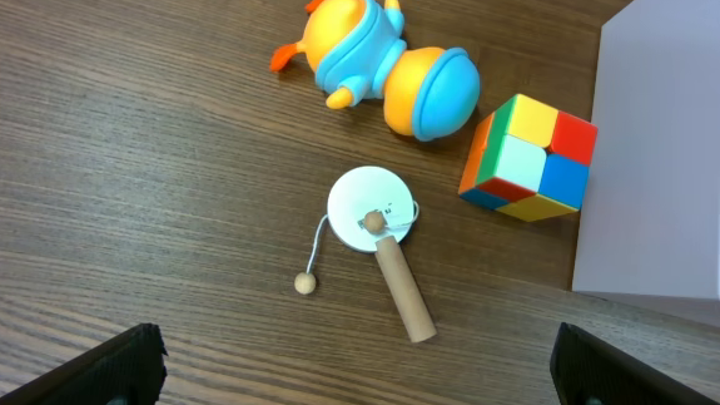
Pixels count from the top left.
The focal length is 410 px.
The z-distance from the camera to the point at <160, 324> is 22cm.
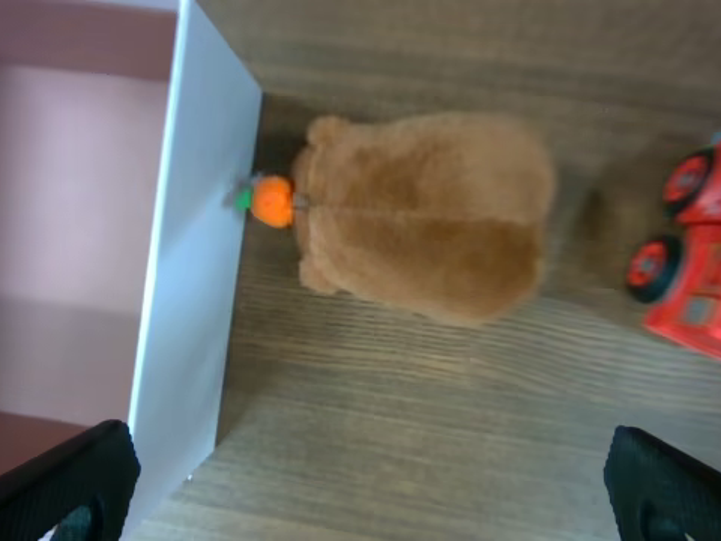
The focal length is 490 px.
The z-distance from the camera to the point at <197, 63> is 17cm.
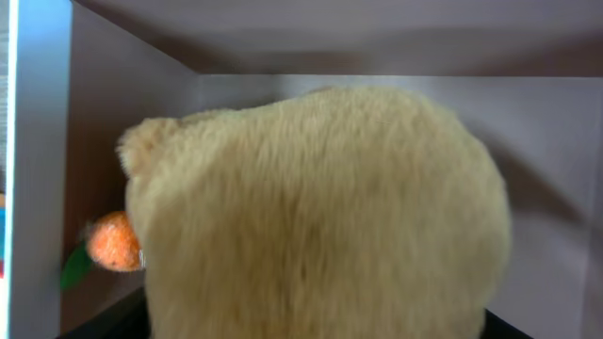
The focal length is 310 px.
The z-distance from the camera to the point at <564, 266> is 14cm.
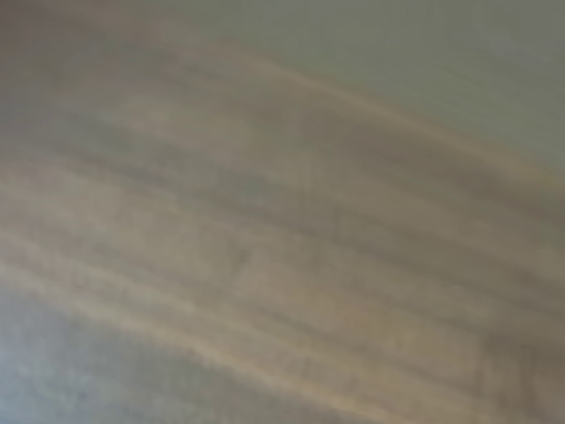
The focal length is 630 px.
The z-distance from the camera to the point at <2, 253> is 37cm.
